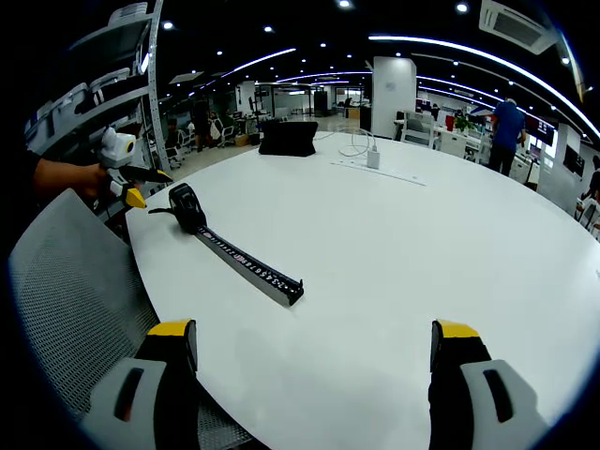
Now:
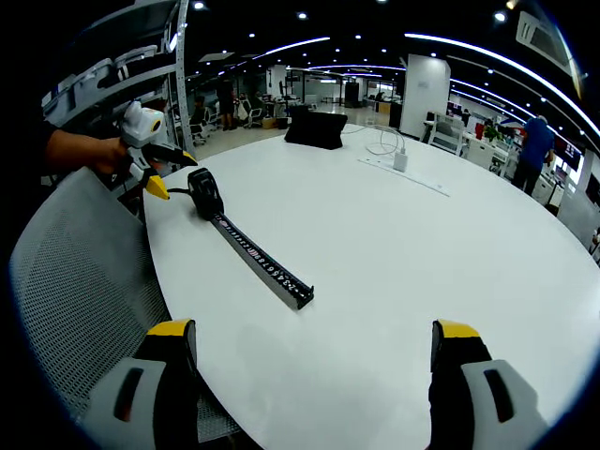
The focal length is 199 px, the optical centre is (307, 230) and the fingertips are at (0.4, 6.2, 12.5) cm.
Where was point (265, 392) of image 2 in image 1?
[264, 393]
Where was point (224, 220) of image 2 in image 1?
[208, 232]
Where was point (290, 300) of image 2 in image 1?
[281, 298]
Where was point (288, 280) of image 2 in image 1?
[276, 279]
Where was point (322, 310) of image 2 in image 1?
[314, 306]
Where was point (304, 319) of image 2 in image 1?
[297, 315]
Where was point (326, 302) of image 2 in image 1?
[318, 298]
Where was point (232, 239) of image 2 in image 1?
[217, 248]
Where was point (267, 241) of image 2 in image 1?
[253, 247]
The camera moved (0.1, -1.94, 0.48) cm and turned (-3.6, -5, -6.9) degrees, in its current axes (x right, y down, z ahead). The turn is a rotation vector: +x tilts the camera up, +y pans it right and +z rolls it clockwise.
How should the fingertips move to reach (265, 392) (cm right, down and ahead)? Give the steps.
Same point in image 1: (264, 393)
Lens distortion: too large to triangulate
Depth by eye ~ 13.5 cm
Right of the camera ~ -3.9 cm
Down from the camera ~ 14.9 cm
From the fingertips = (right, down, depth) - fingertips = (-3.9, 14.9, 13.5) - (0.4, 6.2, 12.5) = (-4.3, 8.7, 1.0) cm
Between the fingers? no
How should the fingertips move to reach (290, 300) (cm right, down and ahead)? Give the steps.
Same point in image 1: (281, 298)
Lens distortion: small
Without the rotation = (281, 298) rotated by (3.6, 5, 6.9) degrees = (292, 281)
Disparity in y = 281 - 300 = -19 px
Pixels from centre = 281 - 230 = 51 px
Depth = (focal length * move down - pixels from centre * move ahead) / disparity = (199 * (-1.94) - 51 * 0.48) / (-19) = (-386.06 - 24.48) / (-19) = -410.54 / (-19) = 21.6 cm
Right of the camera ~ -1.9 cm
Down from the camera ~ 8.0 cm
From the fingertips = (right, down, depth) - fingertips = (-1.9, 8.0, 21.6) - (0.4, 6.2, 12.5) = (-2.3, 1.8, 9.1) cm
Between the fingers? no
